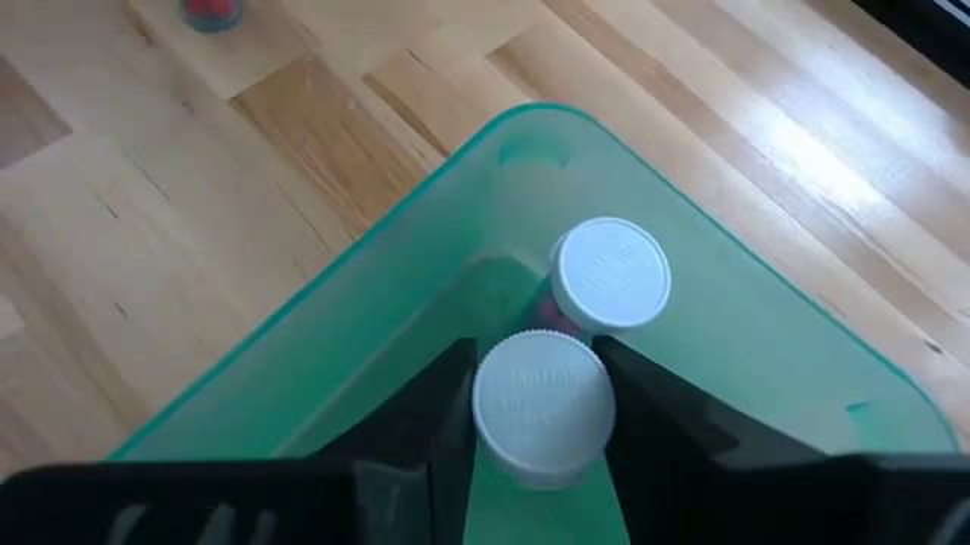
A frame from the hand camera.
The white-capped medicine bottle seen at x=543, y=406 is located 1 inch from the end effector's fingertips.
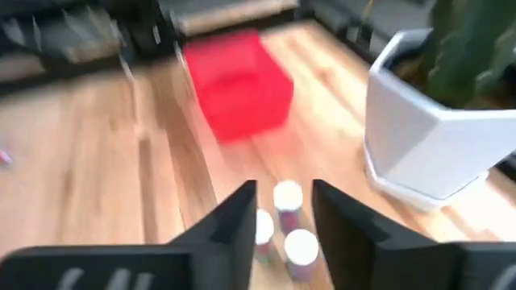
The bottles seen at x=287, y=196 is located 5 inches from the end effector's fingertips.
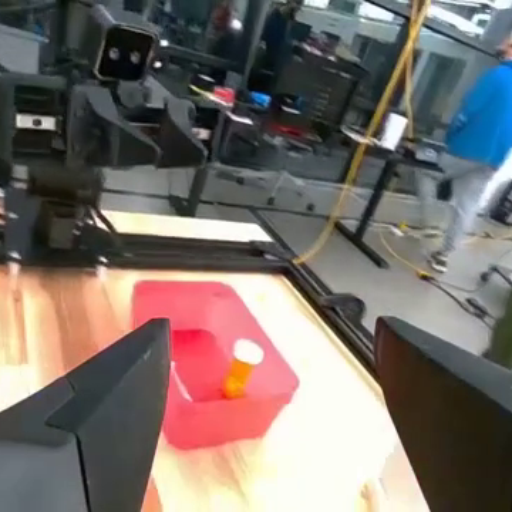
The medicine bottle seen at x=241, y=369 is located 14 inches from the end effector's fingertips.
